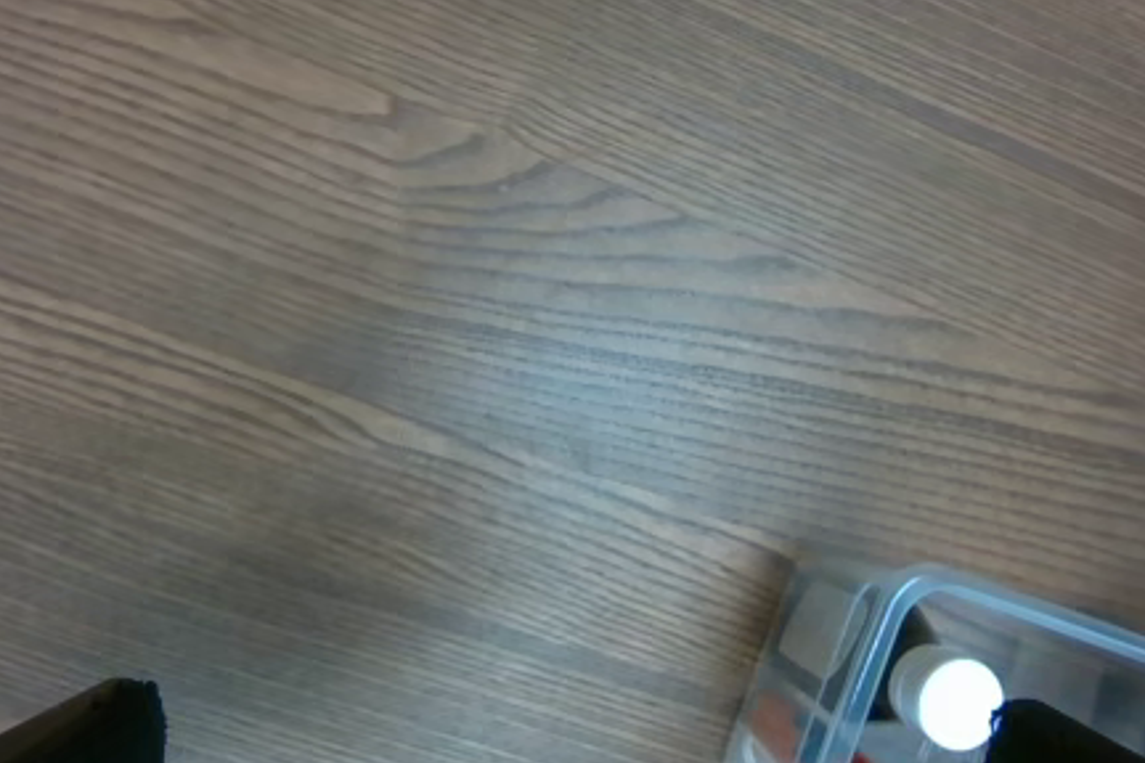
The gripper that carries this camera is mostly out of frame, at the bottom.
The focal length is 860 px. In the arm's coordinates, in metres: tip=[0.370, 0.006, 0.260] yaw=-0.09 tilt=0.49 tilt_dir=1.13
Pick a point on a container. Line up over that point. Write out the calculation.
Container: pixel (1111, 698)
Going straight down, the gripper lands at: (449, 505)
Offset right in the image ≈ 0.319 m
Offset up in the image ≈ -0.094 m
Image right, in the arm's axes = (cos(yaw), sin(yaw)) = (cos(-0.09), sin(-0.09)) = (0.996, -0.090)
Image up, in the arm's axes = (-sin(yaw), cos(yaw)) = (0.090, 0.996)
Move = offset right * image right + offset up * image up = 0.319 * (0.996, -0.090) + (-0.094) * (0.090, 0.996) = (0.309, -0.122) m
Goal = tip + move = (0.370, 0.006) + (0.309, -0.122) = (0.679, -0.116) m
Distance to move = sqrt(0.309^2 + (-0.122)^2) = 0.332 m
Lined up before the move (within 0.02 m)? 0.332 >= 0.02, so no
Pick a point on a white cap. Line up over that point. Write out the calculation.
White cap: pixel (947, 690)
Going straight down, the gripper lands at: (449, 505)
Offset right in the image ≈ 0.152 m
Offset up in the image ≈ -0.049 m
Image right, in the arm's axes = (cos(yaw), sin(yaw)) = (cos(-0.09), sin(-0.09)) = (0.996, -0.090)
Image up, in the arm's axes = (-sin(yaw), cos(yaw)) = (0.090, 0.996)
Move = offset right * image right + offset up * image up = 0.152 * (0.996, -0.090) + (-0.049) * (0.090, 0.996) = (0.147, -0.062) m
Goal = tip + move = (0.370, 0.006) + (0.147, -0.062) = (0.517, -0.056) m
Distance to move = sqrt(0.147^2 + (-0.062)^2) = 0.160 m
Lined up before the move (within 0.02 m)? 0.160 >= 0.02, so no
